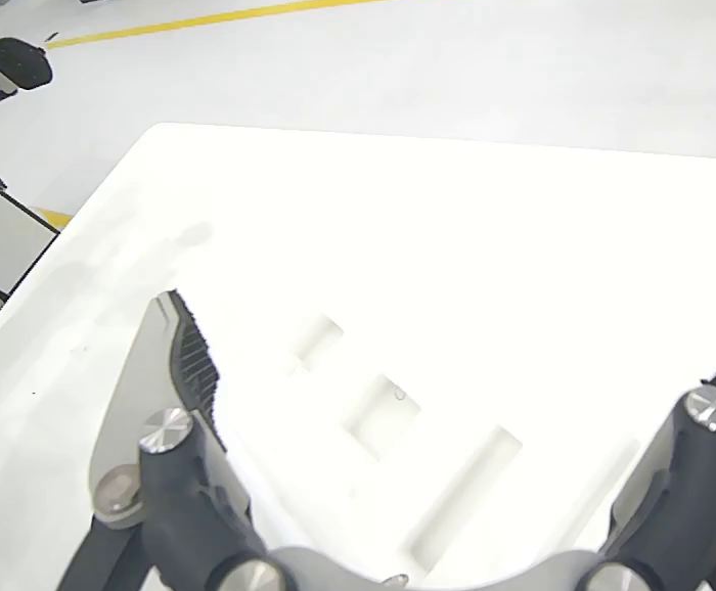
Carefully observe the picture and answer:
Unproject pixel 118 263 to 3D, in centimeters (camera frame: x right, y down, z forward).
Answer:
(-29.7, -4.0, 67.0)

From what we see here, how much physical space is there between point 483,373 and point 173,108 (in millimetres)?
2547

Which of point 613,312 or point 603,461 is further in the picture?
point 613,312

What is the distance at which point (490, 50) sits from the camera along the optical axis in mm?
1623

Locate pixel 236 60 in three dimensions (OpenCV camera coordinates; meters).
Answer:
(-0.606, -1.151, 2.488)

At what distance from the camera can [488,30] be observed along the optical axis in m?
1.692

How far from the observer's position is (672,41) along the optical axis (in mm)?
1246

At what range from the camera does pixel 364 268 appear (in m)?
0.462

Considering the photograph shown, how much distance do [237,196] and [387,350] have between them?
338 millimetres

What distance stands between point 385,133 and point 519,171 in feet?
4.201

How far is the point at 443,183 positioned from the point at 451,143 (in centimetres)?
5.2

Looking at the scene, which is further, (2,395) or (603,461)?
(2,395)

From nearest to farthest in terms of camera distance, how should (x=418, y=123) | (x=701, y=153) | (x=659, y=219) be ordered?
(x=659, y=219)
(x=701, y=153)
(x=418, y=123)

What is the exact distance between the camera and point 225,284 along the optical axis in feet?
1.820

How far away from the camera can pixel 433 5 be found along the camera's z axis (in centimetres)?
195.8

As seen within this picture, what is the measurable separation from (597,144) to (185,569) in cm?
136.6

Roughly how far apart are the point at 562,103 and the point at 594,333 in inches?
48.73

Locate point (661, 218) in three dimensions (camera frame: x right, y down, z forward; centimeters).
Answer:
(23.6, -5.9, 34.6)

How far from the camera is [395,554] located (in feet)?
1.113

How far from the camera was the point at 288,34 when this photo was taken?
94.41 inches

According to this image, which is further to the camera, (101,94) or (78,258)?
(101,94)

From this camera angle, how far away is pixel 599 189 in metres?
0.387

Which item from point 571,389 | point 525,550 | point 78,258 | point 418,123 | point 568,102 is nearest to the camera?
point 525,550
